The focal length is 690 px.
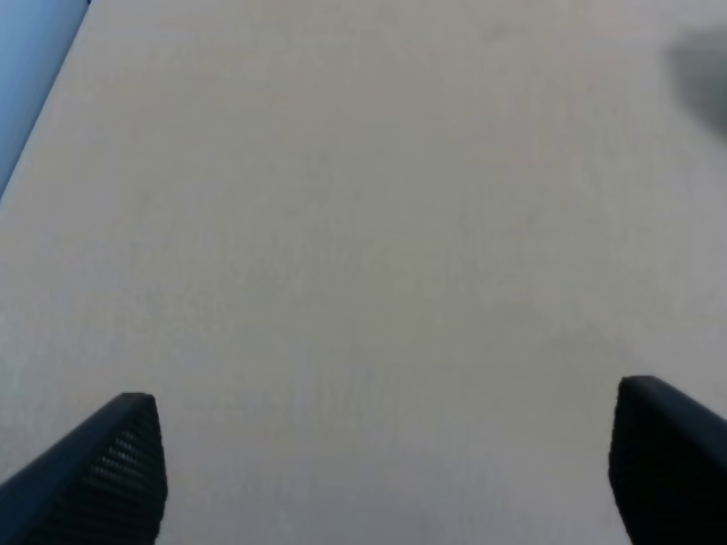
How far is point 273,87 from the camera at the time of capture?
0.512 metres

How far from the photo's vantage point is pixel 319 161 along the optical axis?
472 mm

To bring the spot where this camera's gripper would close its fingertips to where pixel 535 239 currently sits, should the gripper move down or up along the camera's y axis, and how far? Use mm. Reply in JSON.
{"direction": "up", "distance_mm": 50}

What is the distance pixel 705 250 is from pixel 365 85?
0.258 meters

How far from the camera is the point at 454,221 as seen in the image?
0.445 meters

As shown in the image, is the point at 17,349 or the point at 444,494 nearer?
the point at 444,494

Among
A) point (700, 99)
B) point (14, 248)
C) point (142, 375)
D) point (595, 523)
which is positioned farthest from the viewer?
point (700, 99)

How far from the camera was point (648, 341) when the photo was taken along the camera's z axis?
1.310 feet

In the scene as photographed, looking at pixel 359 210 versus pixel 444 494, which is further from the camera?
pixel 359 210

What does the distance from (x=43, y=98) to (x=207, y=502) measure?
33.2cm

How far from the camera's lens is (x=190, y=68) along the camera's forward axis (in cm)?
52.2

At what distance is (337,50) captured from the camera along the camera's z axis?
53.5 centimetres

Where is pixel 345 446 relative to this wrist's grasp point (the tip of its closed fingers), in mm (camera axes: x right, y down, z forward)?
(-15, 62, 243)

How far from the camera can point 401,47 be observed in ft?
1.766

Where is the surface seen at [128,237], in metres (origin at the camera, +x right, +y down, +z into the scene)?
(-0.149, -0.023, 0.436)

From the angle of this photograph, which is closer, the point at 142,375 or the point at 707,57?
the point at 142,375

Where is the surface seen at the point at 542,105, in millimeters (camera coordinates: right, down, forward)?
(127, -122, 504)

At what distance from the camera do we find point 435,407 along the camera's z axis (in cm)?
37.6

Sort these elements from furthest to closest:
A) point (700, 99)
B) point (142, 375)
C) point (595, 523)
point (700, 99)
point (142, 375)
point (595, 523)

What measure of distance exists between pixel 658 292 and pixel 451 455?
0.165 metres

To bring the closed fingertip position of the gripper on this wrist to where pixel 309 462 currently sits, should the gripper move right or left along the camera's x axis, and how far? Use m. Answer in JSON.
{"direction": "left", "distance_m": 0.033}

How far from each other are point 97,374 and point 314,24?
32.2 cm

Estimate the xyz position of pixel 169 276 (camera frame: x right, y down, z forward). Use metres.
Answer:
(-0.119, 0.001, 0.420)

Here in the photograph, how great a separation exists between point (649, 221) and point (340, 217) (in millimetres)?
198

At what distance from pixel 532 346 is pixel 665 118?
21.9cm

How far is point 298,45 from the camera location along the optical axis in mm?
538

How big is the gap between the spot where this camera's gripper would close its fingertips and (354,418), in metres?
0.257
